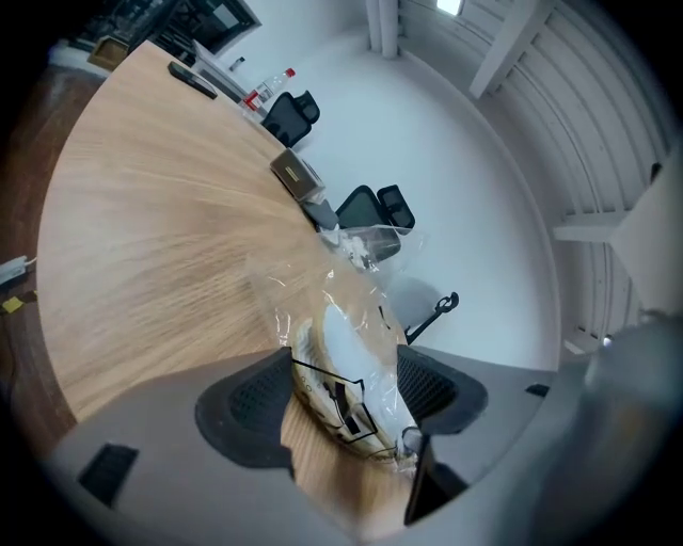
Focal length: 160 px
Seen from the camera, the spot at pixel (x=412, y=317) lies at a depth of 160.3 centimetres.
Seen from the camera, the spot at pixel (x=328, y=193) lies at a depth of 154.6 centimetres.
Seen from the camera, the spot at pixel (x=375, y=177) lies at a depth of 142.8 centimetres.
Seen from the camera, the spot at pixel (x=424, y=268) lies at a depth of 149.0 centimetres.
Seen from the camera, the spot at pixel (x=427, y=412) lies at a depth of 5.5 centimetres.
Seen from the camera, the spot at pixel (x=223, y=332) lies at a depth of 8.5 centimetres.
